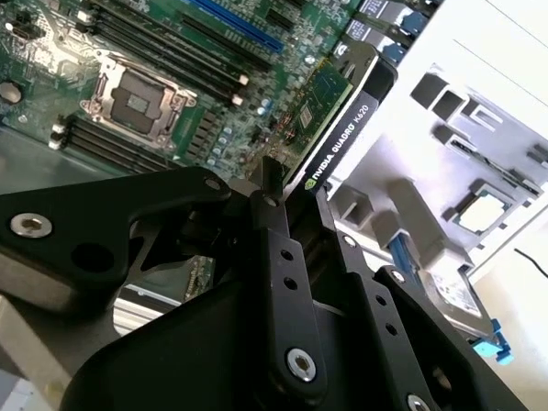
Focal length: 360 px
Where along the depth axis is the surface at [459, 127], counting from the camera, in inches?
15 in from the camera.
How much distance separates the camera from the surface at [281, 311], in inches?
Roughly 3 in from the viewpoint.
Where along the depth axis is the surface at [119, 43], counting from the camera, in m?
I'd say 0.33 m.
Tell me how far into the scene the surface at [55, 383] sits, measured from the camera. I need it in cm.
I'd estimate 6 cm.
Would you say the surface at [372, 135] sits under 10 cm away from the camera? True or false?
false
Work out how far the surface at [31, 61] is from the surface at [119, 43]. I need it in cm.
Around 9 cm.
